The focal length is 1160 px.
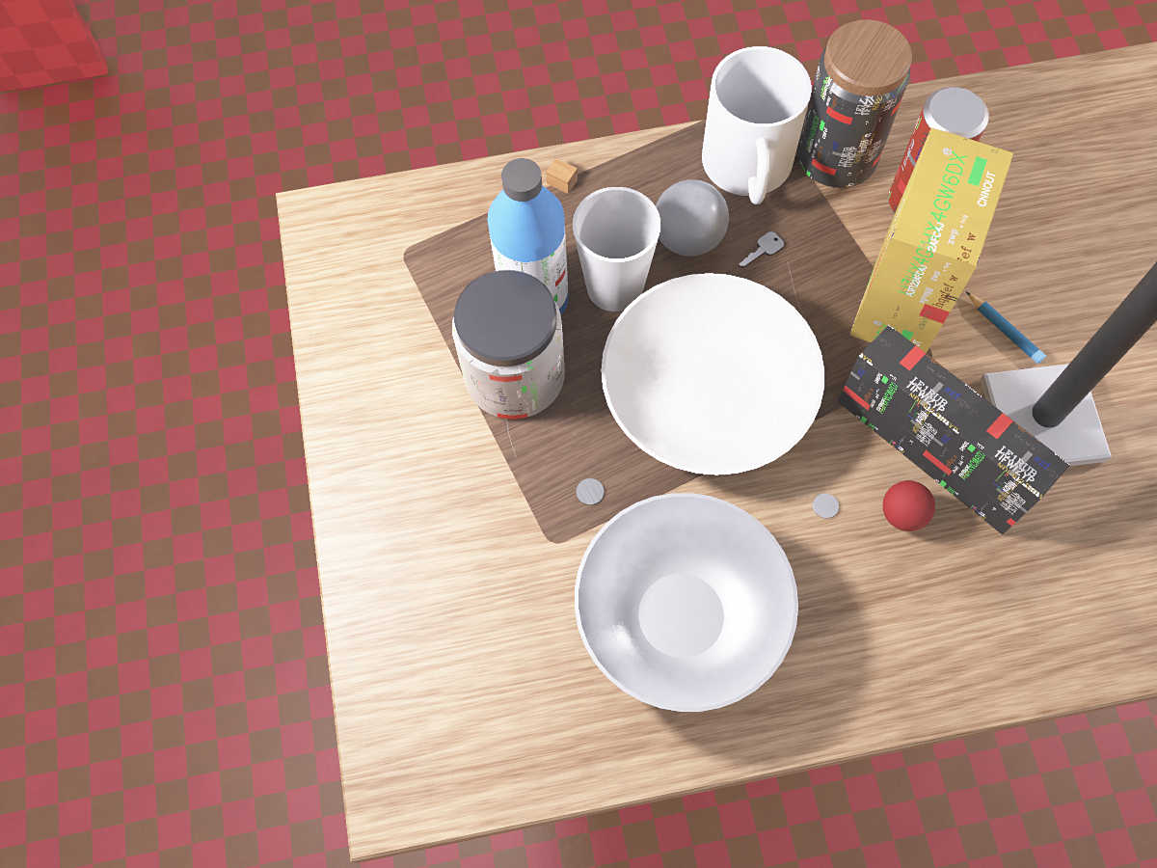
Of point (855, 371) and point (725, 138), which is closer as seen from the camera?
point (855, 371)

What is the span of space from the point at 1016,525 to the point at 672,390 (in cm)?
30.4

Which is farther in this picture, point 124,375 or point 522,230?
point 124,375

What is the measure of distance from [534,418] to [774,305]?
0.226 meters

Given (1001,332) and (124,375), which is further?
(124,375)

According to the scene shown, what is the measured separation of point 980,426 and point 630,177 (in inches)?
15.82

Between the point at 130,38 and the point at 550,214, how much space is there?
5.103 ft

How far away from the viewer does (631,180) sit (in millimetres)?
1084

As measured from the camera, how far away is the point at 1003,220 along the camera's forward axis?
41.78 inches

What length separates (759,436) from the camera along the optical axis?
97.0cm

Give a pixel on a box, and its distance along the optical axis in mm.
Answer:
(950, 430), 889 mm

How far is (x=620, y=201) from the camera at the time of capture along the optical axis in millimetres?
970

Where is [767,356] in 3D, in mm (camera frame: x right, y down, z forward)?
(163, -67, 998)

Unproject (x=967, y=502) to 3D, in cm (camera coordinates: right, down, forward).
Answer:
(31.9, 5.7, 95.0)

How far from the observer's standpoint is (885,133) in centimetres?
101.3

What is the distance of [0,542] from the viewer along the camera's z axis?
175.0 centimetres

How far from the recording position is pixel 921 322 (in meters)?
0.955

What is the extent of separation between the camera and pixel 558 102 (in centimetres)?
204.3
